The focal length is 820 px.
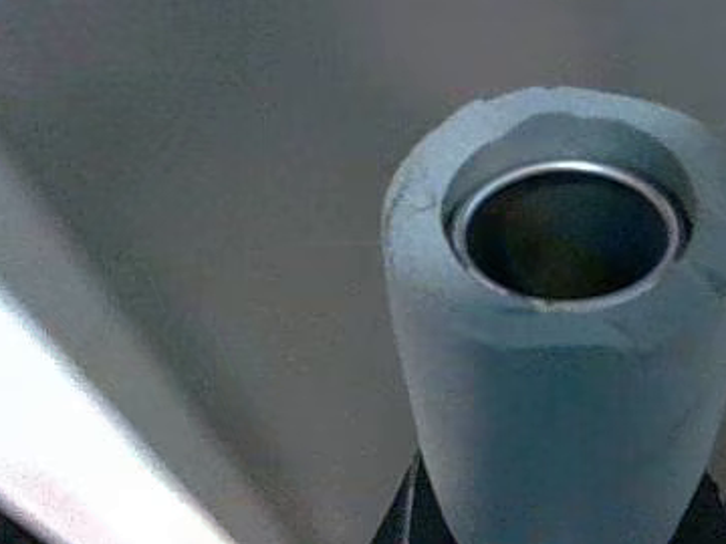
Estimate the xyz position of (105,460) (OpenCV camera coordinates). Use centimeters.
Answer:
(-14.3, 10.6, 47.4)

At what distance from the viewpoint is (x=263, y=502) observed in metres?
0.551

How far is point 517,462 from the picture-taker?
0.194 ft

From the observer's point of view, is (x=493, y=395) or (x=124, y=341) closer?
(x=493, y=395)

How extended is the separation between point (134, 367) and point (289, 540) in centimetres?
24.0

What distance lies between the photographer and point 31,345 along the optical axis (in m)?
0.392

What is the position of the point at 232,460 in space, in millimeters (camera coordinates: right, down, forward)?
(-79, 115, 508)

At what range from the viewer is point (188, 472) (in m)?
0.490

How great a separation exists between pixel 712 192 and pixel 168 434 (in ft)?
1.426

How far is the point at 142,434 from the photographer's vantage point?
44.7 cm

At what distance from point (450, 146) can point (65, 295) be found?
34.8 cm

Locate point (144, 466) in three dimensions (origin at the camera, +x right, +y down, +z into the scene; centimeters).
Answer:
(-12.2, 11.0, 47.5)

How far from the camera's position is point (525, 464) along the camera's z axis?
0.193ft

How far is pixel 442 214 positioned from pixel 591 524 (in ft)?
0.087

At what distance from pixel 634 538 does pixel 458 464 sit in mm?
15

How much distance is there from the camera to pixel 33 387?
1.372 feet

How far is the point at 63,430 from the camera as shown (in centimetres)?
45.0

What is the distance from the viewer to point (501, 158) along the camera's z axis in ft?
0.217
